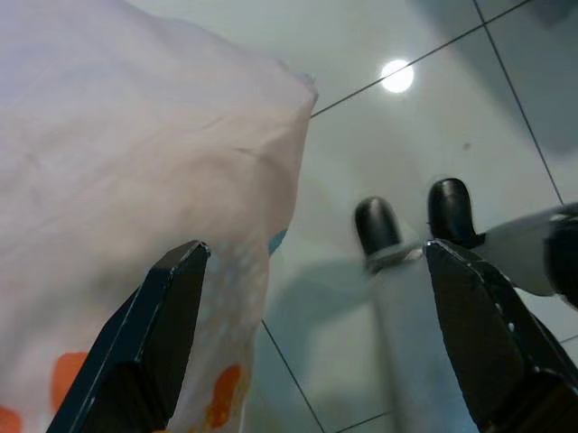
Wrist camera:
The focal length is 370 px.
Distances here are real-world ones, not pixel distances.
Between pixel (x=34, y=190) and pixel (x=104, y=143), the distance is 1.2 in.
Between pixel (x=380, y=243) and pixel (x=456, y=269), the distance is 21.5 in.
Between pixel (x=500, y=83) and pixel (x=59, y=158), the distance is 27.0 in.
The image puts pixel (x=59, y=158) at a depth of 5.4 in.
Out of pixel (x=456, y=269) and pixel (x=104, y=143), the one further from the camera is pixel (x=104, y=143).
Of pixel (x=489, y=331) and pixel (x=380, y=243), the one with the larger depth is pixel (x=380, y=243).
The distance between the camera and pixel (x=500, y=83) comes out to 24.4 in.
